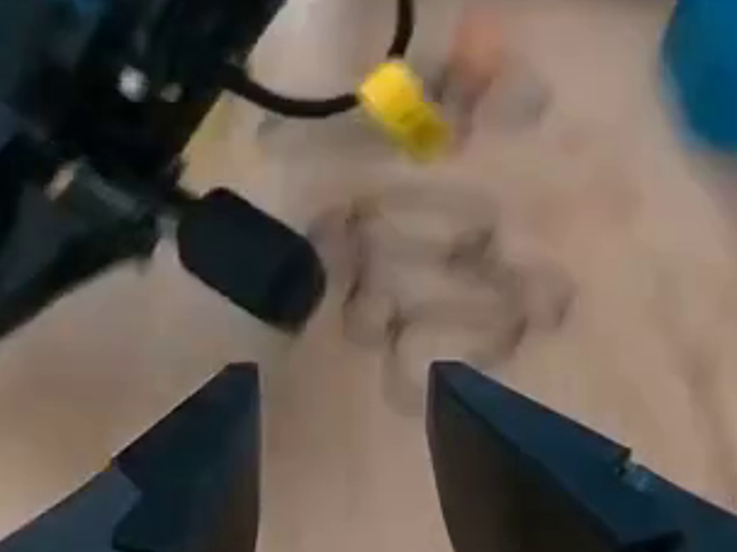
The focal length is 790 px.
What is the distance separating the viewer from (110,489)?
2.68 inches

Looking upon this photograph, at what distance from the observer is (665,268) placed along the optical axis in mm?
407

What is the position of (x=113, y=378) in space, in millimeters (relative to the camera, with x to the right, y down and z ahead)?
(-102, 41, 304)

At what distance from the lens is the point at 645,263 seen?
40.7 cm

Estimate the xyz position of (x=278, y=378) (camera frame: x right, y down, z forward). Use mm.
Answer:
(-37, 41, 319)

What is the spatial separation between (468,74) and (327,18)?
4.03 inches

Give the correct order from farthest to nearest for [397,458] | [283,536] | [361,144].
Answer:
[361,144]
[397,458]
[283,536]

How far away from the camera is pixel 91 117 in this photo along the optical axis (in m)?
0.222

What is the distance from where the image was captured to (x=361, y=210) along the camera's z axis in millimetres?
398

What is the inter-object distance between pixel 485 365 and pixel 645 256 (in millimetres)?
121

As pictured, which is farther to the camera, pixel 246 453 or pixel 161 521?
pixel 246 453

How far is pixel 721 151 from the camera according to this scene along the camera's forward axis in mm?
487

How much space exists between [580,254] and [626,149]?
0.340 feet

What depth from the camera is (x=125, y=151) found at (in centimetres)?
23.8

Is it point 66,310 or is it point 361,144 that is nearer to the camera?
point 66,310

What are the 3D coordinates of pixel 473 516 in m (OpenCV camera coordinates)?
(0.012, 0.027, 0.091)

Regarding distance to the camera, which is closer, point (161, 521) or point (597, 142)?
point (161, 521)

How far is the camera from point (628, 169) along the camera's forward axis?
18.14 inches

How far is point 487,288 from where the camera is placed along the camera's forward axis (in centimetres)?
37.6

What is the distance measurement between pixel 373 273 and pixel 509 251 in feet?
0.238

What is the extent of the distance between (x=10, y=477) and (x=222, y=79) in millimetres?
158

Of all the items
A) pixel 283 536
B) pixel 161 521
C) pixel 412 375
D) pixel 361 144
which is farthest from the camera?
pixel 361 144

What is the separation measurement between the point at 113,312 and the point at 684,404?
0.800 feet
